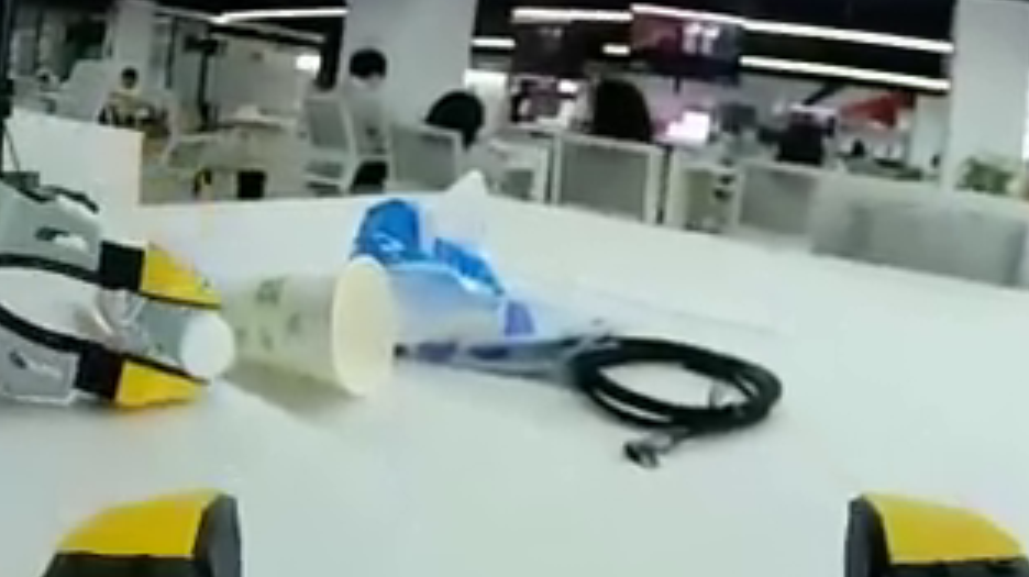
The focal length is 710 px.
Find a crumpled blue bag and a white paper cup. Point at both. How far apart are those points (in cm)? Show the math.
Crumpled blue bag: pixel (427, 272), depth: about 42.9 cm
White paper cup: pixel (314, 324), depth: about 34.6 cm
Difference in the image plane: about 5.1 cm
Depth difference = 42.9 - 34.6 = 8.3 cm
Total distance = sqrt(difference in the image plane^2 + depth difference^2) = sqrt(5.1^2 + 8.3^2) = 9.7 cm
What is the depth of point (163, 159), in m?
4.321
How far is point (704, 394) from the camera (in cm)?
43.4
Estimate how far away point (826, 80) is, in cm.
481.0
